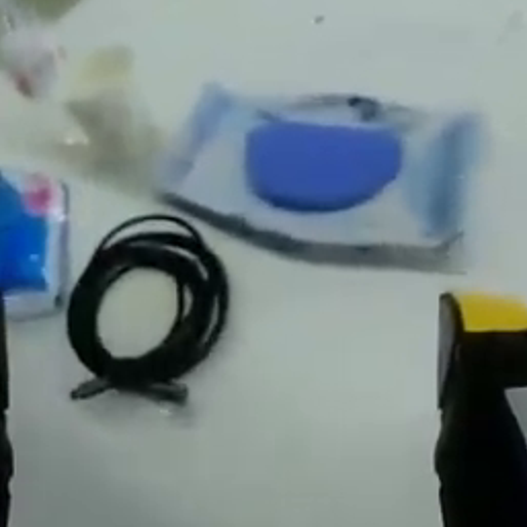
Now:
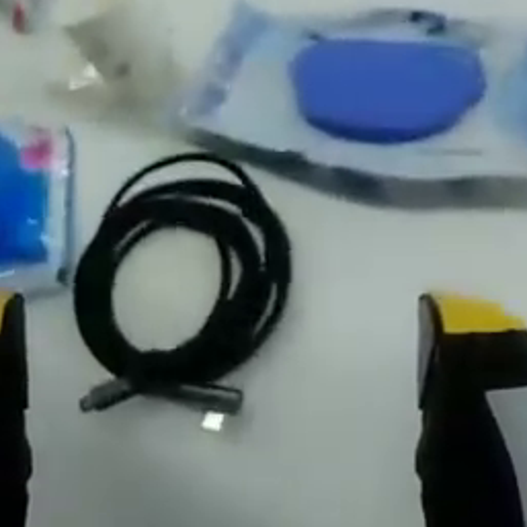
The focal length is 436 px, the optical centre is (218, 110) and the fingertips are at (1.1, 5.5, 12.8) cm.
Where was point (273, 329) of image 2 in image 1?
[216, 343]
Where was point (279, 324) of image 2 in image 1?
[221, 341]
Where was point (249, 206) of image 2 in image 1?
[202, 254]
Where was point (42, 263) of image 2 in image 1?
[42, 291]
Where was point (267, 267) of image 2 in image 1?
[209, 290]
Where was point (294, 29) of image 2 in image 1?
[251, 109]
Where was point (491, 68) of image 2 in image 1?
[408, 152]
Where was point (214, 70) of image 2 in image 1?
[184, 145]
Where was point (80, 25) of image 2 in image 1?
[77, 102]
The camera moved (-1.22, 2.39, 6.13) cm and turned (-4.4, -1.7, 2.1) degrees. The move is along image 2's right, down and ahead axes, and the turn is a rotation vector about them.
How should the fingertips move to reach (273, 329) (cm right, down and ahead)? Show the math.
Match in image 1: (216, 343)
Lens distortion: too large to triangulate
Estimated depth ≈ 15.2 cm
Right of the camera ≈ 2.1 cm
Down from the camera ≈ 8.4 cm
Offset = (right, down, depth) - fingertips = (2.1, 8.4, 15.2) - (1.1, 5.5, 12.8) = (1.0, 2.9, 2.4) cm
Between the fingers? no
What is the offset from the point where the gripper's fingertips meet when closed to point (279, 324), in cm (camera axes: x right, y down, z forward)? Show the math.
Match in image 1: (221, 341)
Lens distortion: too large to triangulate
Estimated depth ≈ 15.3 cm
Right of the camera ≈ 2.4 cm
Down from the camera ≈ 8.3 cm
Offset = (right, down, depth) - fingertips = (2.4, 8.3, 15.3) - (1.1, 5.5, 12.8) = (1.3, 2.8, 2.5) cm
Between the fingers? no
